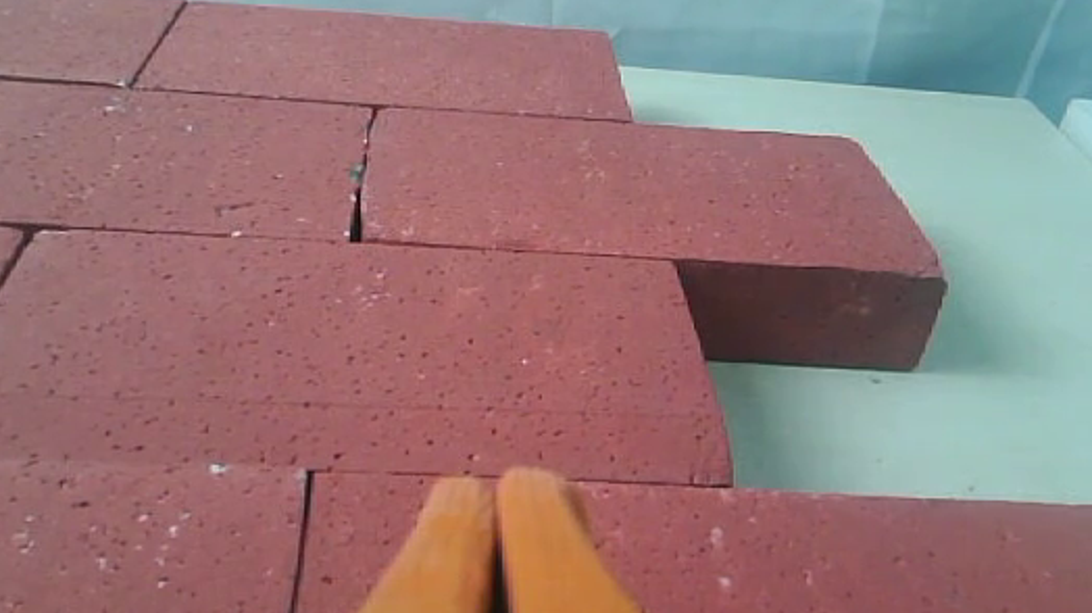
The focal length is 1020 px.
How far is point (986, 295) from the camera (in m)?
0.486
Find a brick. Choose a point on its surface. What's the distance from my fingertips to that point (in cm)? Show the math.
Where the fingertips would meet: pixel (501, 550), depth ~ 12.0 cm
Brick: pixel (807, 263), depth ~ 40.5 cm
Ahead = object depth - fingertip depth = 40.5 - 12.0 = 28.5 cm
Right of the fingertips ~ 11.9 cm
Down from the fingertips ~ -3.7 cm
Total distance = sqrt(ahead**2 + right**2 + down**2) = sqrt(28.5**2 + 11.9**2 + (-3.7)**2) = 31.1 cm
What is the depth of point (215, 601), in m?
0.253
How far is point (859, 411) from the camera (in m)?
0.409
